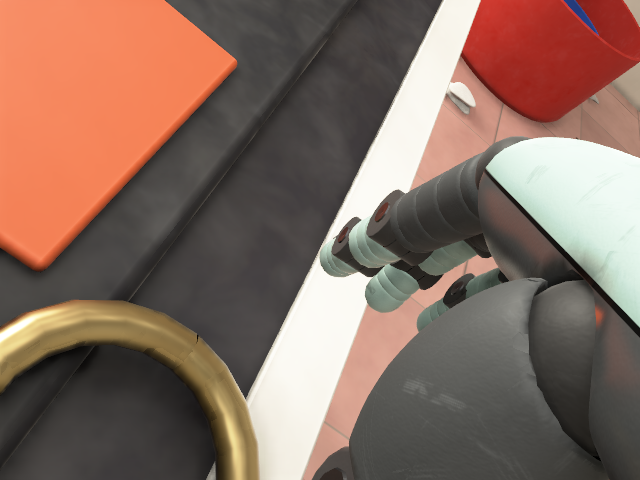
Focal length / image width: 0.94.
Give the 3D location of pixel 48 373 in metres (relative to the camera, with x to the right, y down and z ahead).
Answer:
(-0.100, 0.049, 0.221)

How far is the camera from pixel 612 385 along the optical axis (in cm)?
6.3

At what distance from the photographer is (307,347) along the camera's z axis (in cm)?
30.9

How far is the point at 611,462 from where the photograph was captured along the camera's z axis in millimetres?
62

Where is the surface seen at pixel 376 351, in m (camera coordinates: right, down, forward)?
(0.133, 0.262, 1.413)

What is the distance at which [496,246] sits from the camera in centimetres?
10.3

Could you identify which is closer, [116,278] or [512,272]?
[512,272]

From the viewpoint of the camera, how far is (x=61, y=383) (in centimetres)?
22.5

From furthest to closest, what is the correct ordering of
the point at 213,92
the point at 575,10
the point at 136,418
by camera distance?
the point at 575,10, the point at 213,92, the point at 136,418

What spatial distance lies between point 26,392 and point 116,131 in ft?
0.41

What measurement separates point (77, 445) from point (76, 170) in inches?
4.46

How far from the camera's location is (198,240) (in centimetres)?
30.9

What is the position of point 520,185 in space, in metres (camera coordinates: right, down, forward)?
(0.033, -0.009, 0.100)

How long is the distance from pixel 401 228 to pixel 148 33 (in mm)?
232

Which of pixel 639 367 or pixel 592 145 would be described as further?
pixel 592 145

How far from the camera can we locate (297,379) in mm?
296

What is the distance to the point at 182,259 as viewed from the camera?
0.30 metres

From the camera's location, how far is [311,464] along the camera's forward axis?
1.18 meters

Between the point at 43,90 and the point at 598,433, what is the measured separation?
272 mm

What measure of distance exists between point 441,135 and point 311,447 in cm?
188.4

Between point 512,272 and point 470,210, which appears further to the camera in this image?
point 470,210

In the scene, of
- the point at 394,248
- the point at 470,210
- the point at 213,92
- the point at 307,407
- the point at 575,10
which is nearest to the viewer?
the point at 470,210

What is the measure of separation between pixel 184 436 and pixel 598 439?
0.22 metres
